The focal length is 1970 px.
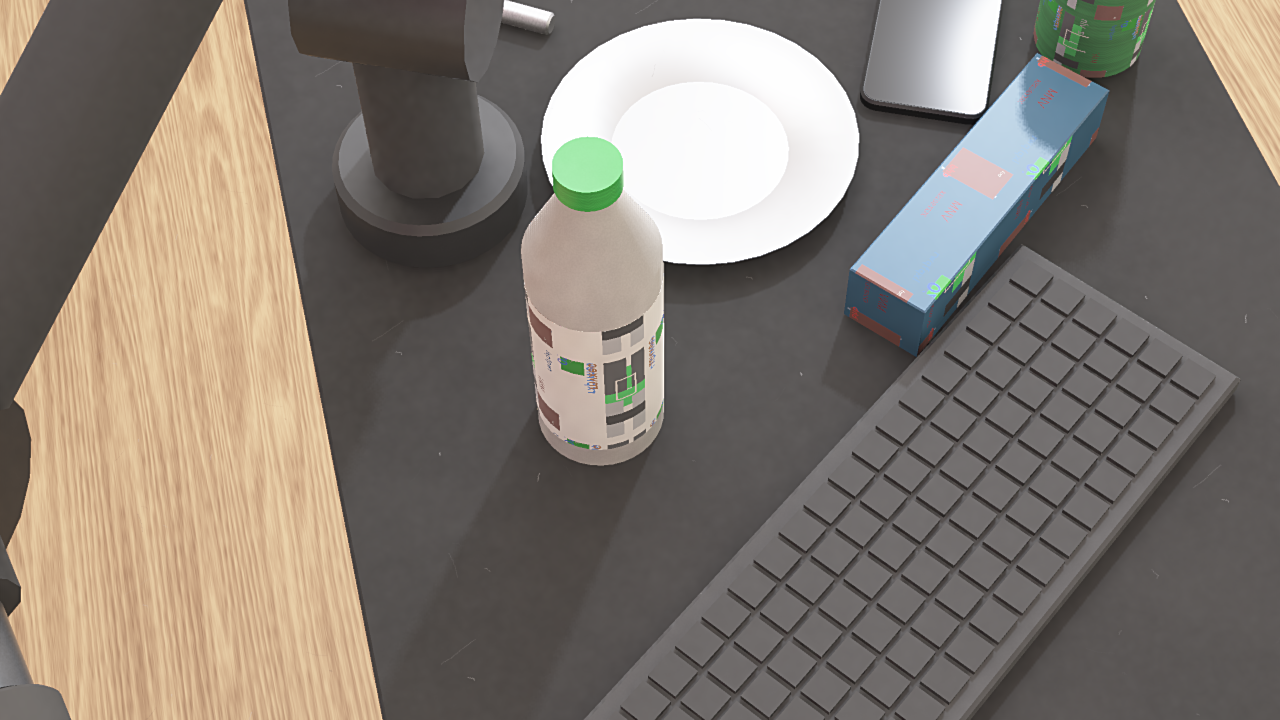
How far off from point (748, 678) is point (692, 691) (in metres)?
0.026

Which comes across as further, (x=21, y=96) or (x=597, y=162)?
(x=597, y=162)

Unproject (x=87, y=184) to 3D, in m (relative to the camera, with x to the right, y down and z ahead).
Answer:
(-0.215, -0.068, 0.767)

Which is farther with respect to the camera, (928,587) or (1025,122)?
(1025,122)

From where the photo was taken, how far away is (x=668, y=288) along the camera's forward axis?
1019mm

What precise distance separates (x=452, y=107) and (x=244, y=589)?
876 millimetres

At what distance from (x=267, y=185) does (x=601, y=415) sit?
1.138 metres

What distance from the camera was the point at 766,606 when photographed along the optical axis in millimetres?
899

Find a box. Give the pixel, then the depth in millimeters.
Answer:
(974, 204), 996 millimeters

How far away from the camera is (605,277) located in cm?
84.2

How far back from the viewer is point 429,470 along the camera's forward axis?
961 millimetres

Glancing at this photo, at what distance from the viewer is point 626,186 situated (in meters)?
1.051

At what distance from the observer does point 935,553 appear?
0.914 metres

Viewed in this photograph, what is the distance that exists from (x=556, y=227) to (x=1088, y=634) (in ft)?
1.024

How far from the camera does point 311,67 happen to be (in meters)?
1.106

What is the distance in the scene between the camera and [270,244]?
1943 millimetres

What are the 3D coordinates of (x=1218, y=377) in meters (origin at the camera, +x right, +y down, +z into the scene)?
(0.285, 0.009, 0.968)

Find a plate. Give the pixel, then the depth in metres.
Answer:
[713,133], 1.071 metres

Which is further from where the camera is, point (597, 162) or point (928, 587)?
point (928, 587)
